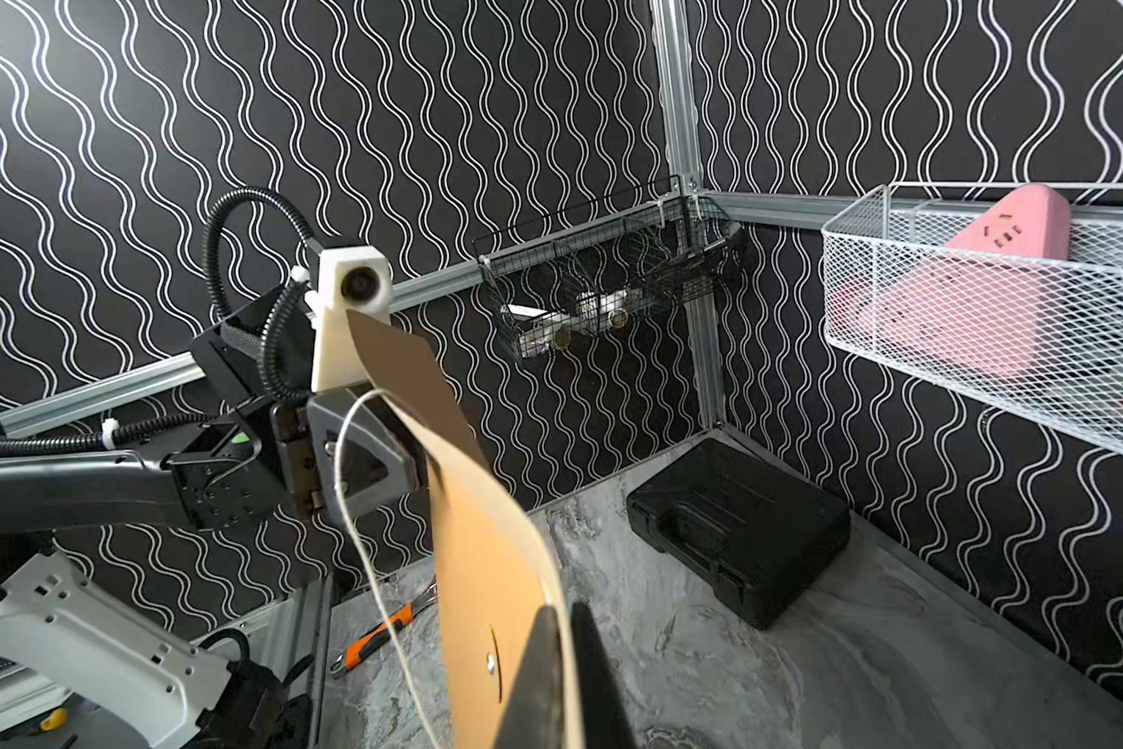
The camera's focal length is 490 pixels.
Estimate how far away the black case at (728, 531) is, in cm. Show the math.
True size ≈ 18.4 cm
Opposite edges: (695, 572), (778, 469)
Size in pixels = √((778 − 695)² + (572 − 469)²) = 132 px
Distance from the camera = focal length × true size ÷ size in pixels = 490 × 18.4 ÷ 132 = 68.3 cm
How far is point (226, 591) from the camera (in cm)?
74.5
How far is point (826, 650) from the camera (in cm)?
53.3
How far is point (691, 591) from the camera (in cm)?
63.2
